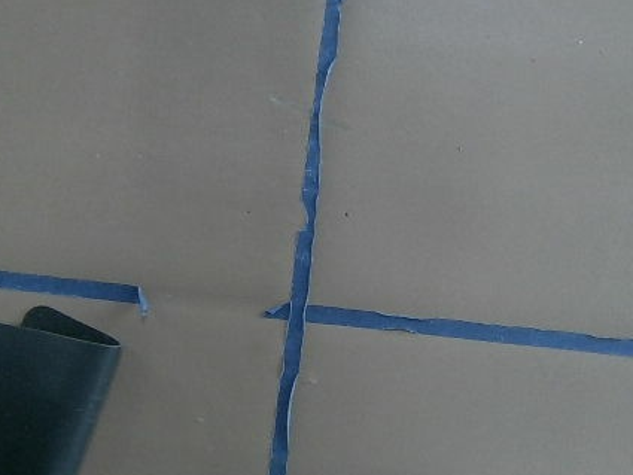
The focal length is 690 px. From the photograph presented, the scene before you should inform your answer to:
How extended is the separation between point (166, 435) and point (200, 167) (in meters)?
0.15

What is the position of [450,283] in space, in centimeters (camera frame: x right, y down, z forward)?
(7.5, 2.6, 38.0)

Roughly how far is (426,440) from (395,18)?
0.24m

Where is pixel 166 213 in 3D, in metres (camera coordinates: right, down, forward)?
(-0.084, -0.013, 0.390)

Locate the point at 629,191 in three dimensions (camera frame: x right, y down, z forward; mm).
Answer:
(175, -26, 379)

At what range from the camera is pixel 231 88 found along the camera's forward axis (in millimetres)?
393

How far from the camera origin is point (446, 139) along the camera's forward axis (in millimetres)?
386

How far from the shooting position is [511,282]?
0.38 m

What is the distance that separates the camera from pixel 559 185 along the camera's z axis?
381mm

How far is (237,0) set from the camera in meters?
0.40

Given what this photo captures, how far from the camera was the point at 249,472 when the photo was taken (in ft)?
1.24

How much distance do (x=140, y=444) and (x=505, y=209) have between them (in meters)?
0.24

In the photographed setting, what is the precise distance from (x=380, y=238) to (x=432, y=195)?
38mm

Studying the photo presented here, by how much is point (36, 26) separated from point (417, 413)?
30.6 centimetres

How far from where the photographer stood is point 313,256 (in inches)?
15.15

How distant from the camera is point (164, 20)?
39.8 cm

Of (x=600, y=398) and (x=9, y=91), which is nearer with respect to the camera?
(x=600, y=398)

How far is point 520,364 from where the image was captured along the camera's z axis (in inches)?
14.78

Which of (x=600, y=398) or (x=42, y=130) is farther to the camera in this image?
(x=42, y=130)

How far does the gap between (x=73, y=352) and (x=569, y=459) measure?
0.28 m
